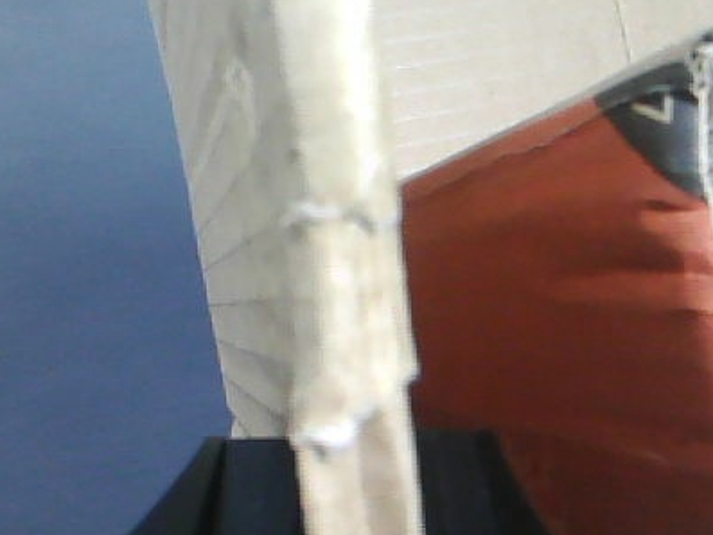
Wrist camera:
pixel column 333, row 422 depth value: 8.6 centimeters.
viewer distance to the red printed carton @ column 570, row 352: 15.3 centimeters.
